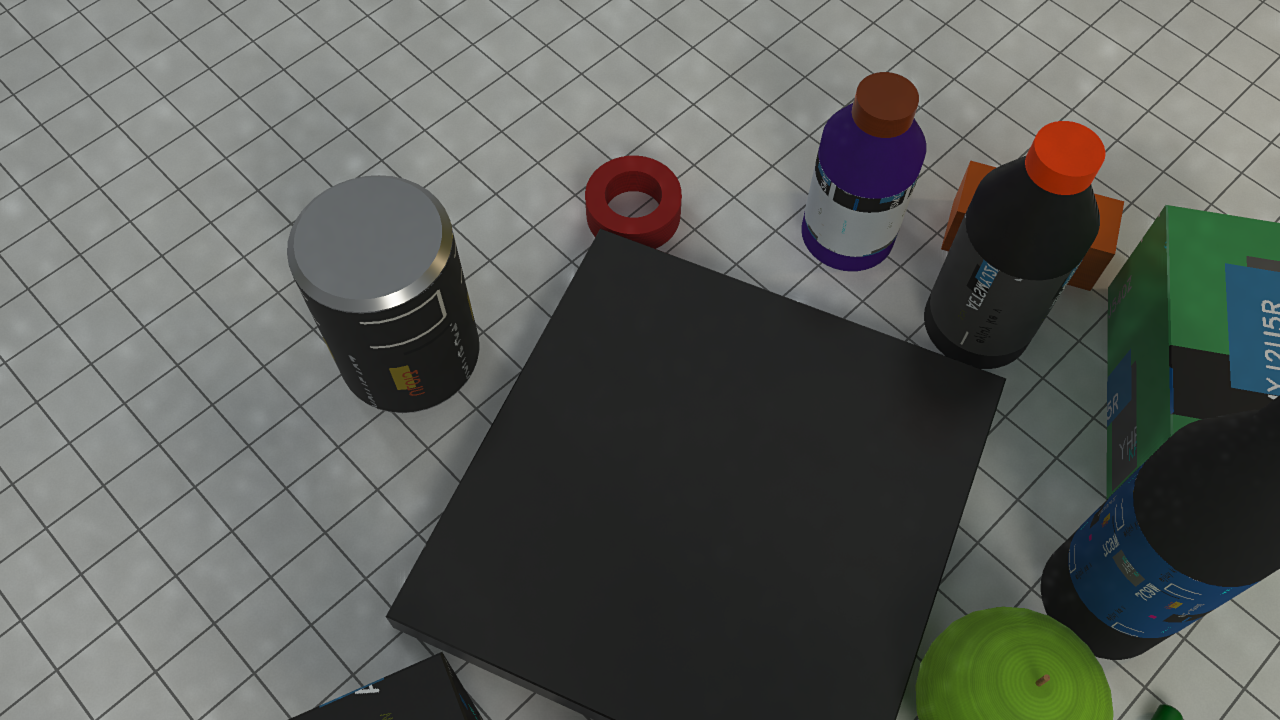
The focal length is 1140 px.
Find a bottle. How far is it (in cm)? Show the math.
Position in the image: (1017, 248)
Endpoints: (967, 210), (1071, 275)
Size in the image = sqrt((1071 - 967)**2 + (275 - 210)**2) = 123 px
True size ~ 5.6 cm
Distance = focal length * true size / size in the image = 1140 * 5.6 / 123 = 51.9 cm
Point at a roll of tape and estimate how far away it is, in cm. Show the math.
Position in the image: (637, 180)
Endpoints: (586, 190), (680, 208)
Size in the image = sqrt((680 - 586)**2 + (208 - 190)**2) = 96 px
True size ~ 5.4 cm
Distance = focal length * true size / size in the image = 1140 * 5.4 / 96 = 64.1 cm
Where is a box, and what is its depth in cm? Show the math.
Position in the image: (705, 504)
Endpoints: (487, 433), (934, 598)
Size in the image = sqrt((934 - 487)**2 + (598 - 433)**2) = 476 px
True size ~ 22.6 cm
Distance = focal length * true size / size in the image = 1140 * 22.6 / 476 = 54.1 cm
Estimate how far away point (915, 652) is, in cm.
51.1
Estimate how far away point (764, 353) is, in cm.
58.3
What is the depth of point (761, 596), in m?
0.52
